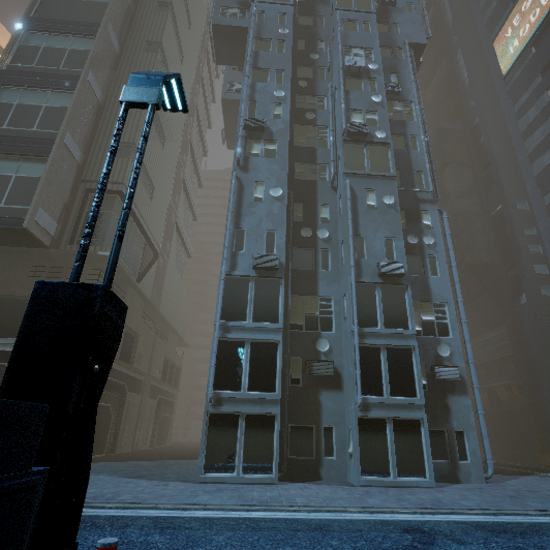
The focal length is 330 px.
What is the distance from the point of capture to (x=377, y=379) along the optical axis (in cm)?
1379

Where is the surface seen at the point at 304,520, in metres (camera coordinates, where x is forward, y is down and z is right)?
(7.28, 5.71, 0.69)

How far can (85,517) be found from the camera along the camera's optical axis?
720 centimetres

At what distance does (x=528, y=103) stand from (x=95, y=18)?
40261 millimetres

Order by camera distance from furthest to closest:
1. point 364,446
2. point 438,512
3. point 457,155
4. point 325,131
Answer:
1. point 457,155
2. point 325,131
3. point 364,446
4. point 438,512

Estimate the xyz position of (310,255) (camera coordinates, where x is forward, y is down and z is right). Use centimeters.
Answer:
(1805, -98, 198)

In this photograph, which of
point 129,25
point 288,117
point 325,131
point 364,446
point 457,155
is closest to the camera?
point 364,446

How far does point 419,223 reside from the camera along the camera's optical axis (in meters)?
19.1

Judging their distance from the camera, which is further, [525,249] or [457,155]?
[457,155]

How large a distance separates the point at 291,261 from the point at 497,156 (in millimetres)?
29647

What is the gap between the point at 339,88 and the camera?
21.5m

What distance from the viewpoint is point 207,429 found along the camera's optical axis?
12.7 metres

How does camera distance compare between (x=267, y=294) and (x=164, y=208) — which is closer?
(x=267, y=294)

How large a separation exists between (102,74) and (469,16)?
4570cm

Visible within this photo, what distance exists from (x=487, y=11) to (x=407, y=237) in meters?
43.0

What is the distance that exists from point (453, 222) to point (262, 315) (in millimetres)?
27606

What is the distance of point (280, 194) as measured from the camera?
17.7m

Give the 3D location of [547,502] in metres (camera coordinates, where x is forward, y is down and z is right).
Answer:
(9.61, 7.17, 8.57)

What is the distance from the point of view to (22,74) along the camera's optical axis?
972 inches

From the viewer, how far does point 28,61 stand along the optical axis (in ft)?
84.1

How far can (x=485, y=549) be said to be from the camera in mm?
5581

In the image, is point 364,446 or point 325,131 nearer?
point 364,446

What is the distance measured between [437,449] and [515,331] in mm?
19892
